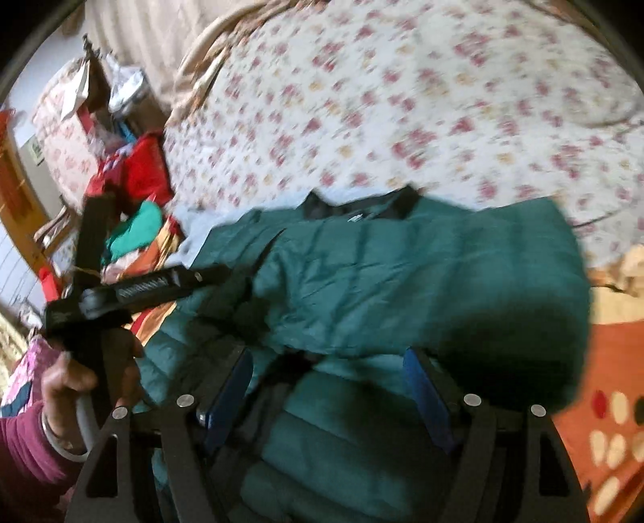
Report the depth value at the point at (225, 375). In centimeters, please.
8.5
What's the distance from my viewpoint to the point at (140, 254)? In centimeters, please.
46.1
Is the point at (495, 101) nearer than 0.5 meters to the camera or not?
yep
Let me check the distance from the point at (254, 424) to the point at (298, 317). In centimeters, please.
10.1
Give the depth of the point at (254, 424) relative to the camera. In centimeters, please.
16.0
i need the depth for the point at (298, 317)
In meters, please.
0.221
